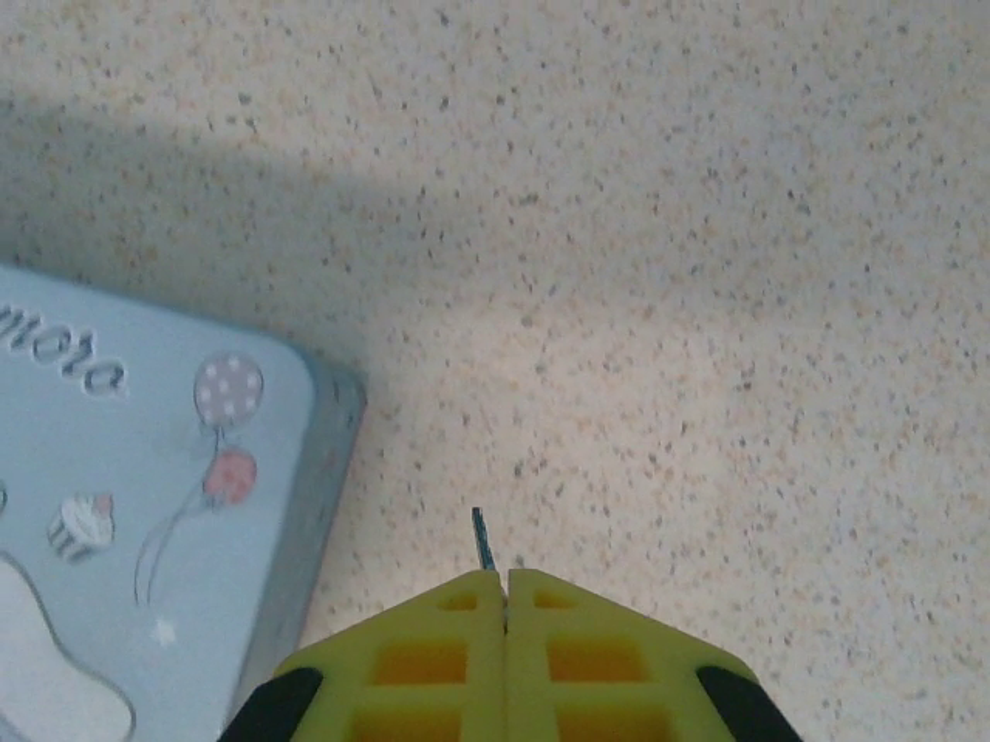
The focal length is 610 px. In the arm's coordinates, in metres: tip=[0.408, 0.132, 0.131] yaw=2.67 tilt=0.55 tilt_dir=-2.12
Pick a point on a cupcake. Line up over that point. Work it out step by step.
Cupcake: at (81, 532)
Going straight down, the gripper lands at: (488, 508)
Gap right in the image ≈ -0.093 m
Gap up in the image ≈ 0.004 m
Image right, in the arm's axes = (cos(yaw), sin(yaw)) = (cos(2.67), sin(2.67)) = (-0.891, 0.454)
Image up, in the arm's axes = (-sin(yaw), cos(yaw)) = (-0.454, -0.891)
Move = gap right × image right + gap up × image up = -0.093 × (-0.891, 0.454) + 0.004 × (-0.454, -0.891) = (0.081, -0.046) m
Target = tip + move = (0.408, 0.132) + (0.081, -0.046) = (0.489, 0.086) m
Distance to move = √(0.081² + (-0.046)²) = 0.093 m
Lined up to begin with (within 0.02 m)? 0.093 ≥ 0.02, so no
